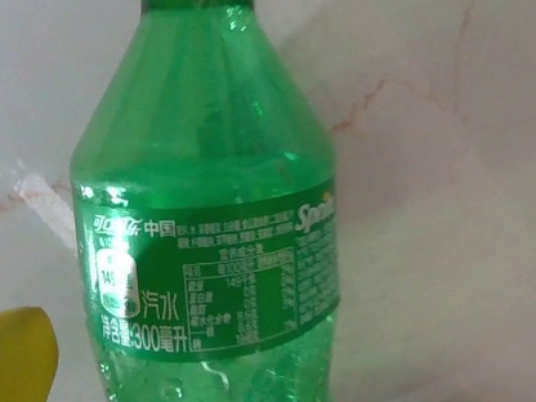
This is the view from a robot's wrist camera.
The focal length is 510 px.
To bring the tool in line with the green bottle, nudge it left.
